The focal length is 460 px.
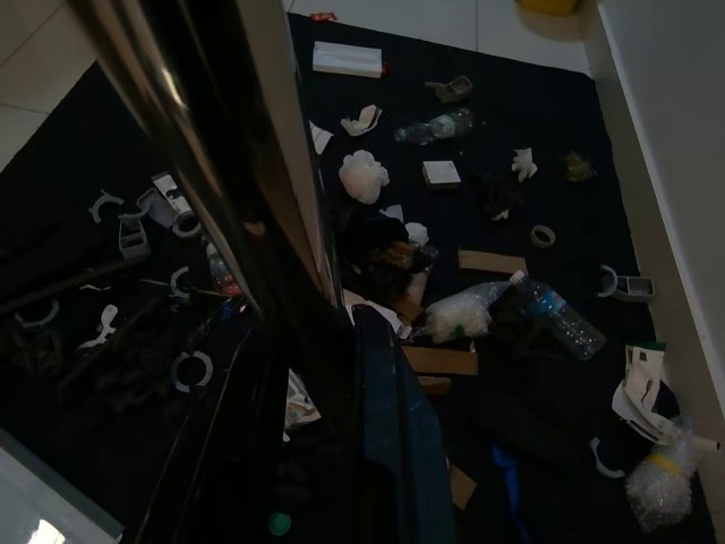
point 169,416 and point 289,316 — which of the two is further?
point 169,416

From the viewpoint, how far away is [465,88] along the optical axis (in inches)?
43.49

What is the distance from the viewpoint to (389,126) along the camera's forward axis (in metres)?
1.023

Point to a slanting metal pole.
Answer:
(215, 147)

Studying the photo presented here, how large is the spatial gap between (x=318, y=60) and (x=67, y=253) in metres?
0.713

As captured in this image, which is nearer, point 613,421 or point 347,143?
point 613,421

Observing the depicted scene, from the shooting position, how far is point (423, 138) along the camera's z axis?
3.282 ft

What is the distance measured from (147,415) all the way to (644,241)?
96.3cm

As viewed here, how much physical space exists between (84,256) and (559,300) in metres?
0.793

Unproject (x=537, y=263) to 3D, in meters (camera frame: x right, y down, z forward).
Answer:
(0.331, -0.010, 0.880)

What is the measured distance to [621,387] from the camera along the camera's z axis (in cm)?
76.5

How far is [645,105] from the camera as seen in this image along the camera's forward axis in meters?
1.050

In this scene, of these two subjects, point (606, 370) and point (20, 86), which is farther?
point (20, 86)

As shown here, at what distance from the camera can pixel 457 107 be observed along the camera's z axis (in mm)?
1098

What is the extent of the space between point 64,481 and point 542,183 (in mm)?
994

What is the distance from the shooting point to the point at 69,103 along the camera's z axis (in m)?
0.930

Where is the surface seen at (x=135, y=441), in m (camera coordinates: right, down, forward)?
(-0.317, 0.237, 0.623)

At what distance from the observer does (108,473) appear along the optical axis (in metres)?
0.601
